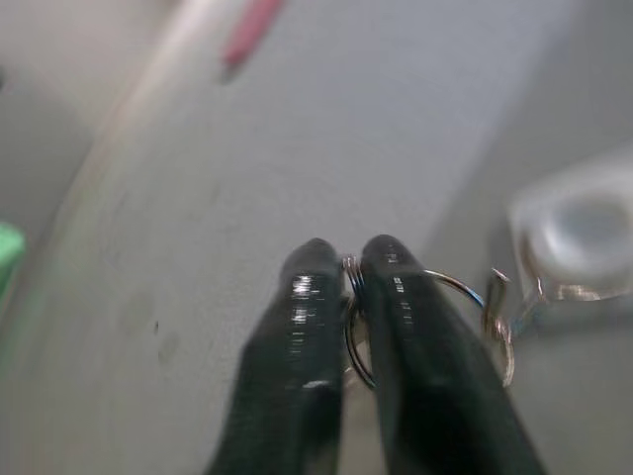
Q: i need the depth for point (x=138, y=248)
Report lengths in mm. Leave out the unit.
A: 419
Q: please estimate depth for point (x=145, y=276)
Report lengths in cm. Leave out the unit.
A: 36.4
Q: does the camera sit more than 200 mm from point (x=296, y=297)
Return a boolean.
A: False
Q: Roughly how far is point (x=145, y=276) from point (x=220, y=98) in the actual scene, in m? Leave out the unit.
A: 0.200
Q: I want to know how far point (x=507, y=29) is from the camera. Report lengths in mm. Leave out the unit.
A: 157
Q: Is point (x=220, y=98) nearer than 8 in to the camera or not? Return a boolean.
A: False
